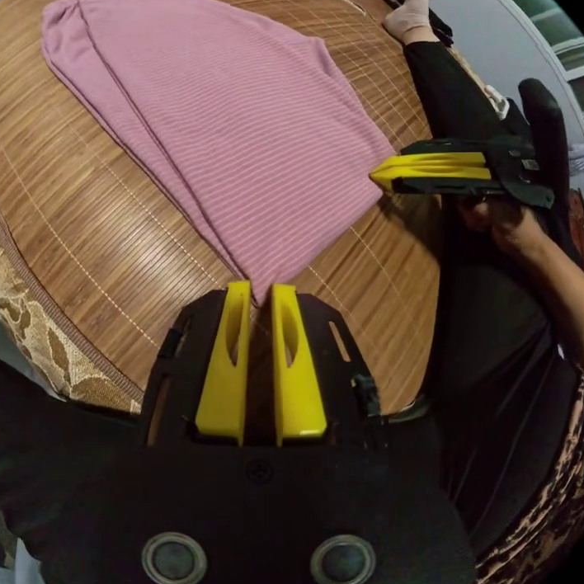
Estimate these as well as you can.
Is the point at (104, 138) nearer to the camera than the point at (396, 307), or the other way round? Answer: the point at (104, 138)
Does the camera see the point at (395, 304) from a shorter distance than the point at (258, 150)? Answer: no
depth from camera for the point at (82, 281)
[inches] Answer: 5.5 inches
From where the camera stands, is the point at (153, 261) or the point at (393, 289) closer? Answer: the point at (153, 261)
